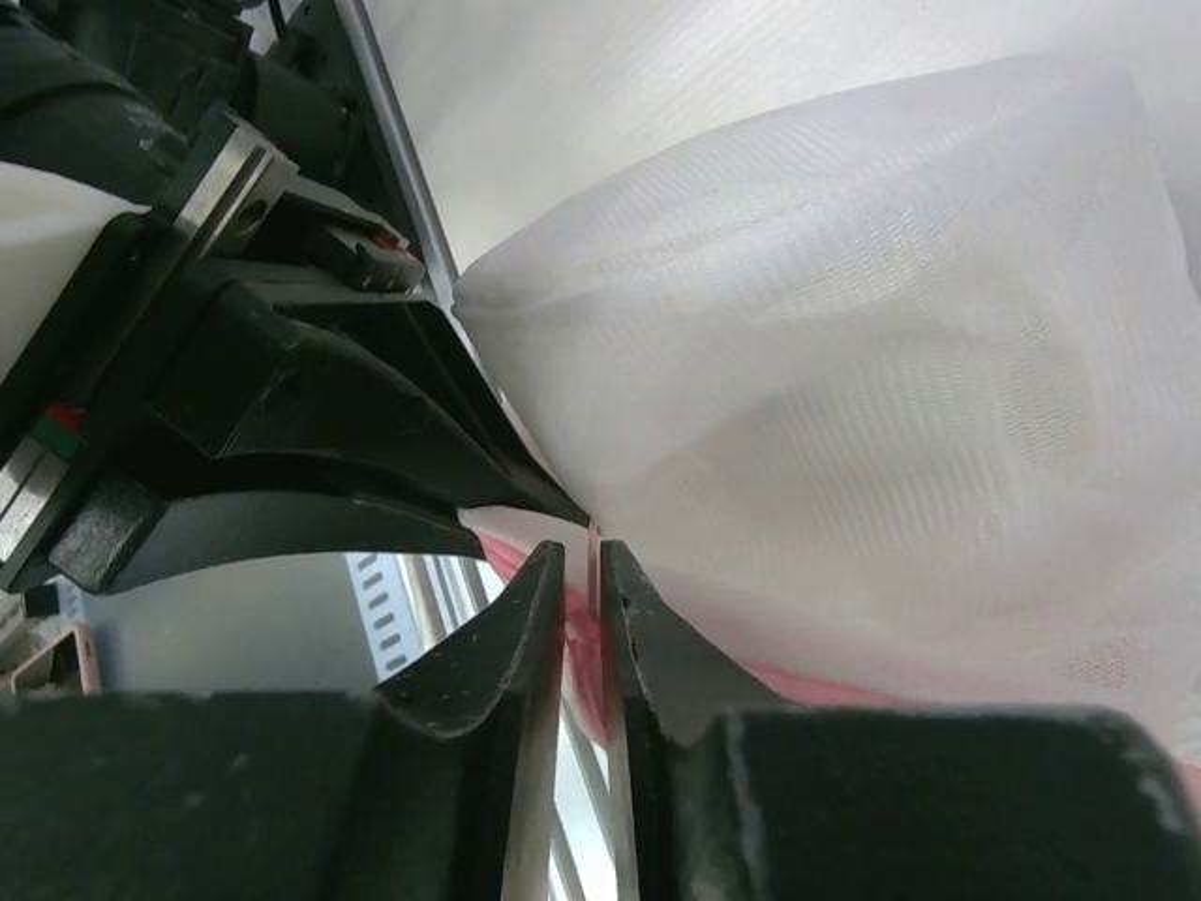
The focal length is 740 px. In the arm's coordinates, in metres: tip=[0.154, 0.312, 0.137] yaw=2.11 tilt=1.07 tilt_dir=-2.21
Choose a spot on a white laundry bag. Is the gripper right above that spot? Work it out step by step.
White laundry bag: pixel (856, 355)
Spot straight below the gripper: (673, 549)
Error right in the image ~ 0.045 m
Error up in the image ~ 0.043 m
Image right, in the arm's axes = (cos(yaw), sin(yaw)) = (cos(2.11), sin(2.11)) = (-0.513, 0.858)
Image up, in the arm's axes = (-sin(yaw), cos(yaw)) = (-0.858, -0.513)
Move = error right * image right + error up * image up = 0.045 * (-0.513, 0.858) + 0.043 * (-0.858, -0.513) = (-0.060, 0.017) m
Target = tip + move = (0.154, 0.312) + (-0.060, 0.017) = (0.094, 0.329) m
Length of the move = sqrt((-0.060)**2 + 0.017**2) = 0.062 m
Lined up (within 0.02 m)? 0.062 >= 0.02, so no
